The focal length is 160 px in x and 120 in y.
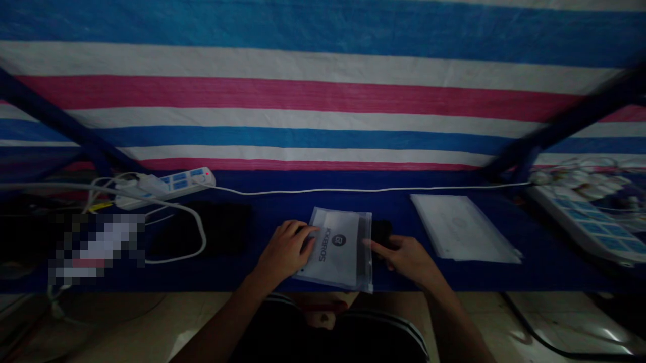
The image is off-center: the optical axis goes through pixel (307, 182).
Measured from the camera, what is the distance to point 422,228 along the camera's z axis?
0.38 meters

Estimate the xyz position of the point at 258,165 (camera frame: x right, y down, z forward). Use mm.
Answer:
(-162, -75, 529)

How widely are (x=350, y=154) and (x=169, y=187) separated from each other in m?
0.53

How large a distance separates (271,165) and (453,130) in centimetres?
52.0

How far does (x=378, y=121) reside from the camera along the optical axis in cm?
40.3

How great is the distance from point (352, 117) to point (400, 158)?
24.0cm

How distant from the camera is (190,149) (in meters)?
0.48

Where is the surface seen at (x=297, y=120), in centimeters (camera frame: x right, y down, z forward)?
(-2.8, -21.2, 41.0)

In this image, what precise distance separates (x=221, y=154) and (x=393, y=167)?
21.72 inches

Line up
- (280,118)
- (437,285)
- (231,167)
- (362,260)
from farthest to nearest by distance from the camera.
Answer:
(231,167), (280,118), (362,260), (437,285)

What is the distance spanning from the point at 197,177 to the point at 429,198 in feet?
2.04

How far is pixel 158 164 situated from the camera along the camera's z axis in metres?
0.51

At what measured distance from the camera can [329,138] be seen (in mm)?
460

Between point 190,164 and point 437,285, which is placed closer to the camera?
point 437,285

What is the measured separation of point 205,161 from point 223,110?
0.732 feet

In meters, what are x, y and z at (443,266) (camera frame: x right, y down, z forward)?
(0.614, 0.509, 0.735)

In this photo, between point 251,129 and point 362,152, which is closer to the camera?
point 251,129

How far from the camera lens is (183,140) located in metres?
0.45

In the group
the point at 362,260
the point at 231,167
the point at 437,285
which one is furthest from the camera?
the point at 231,167

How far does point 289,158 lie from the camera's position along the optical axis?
510 mm

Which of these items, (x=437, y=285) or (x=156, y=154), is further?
(x=156, y=154)

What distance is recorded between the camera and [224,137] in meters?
0.45

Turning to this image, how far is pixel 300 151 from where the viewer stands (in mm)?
491
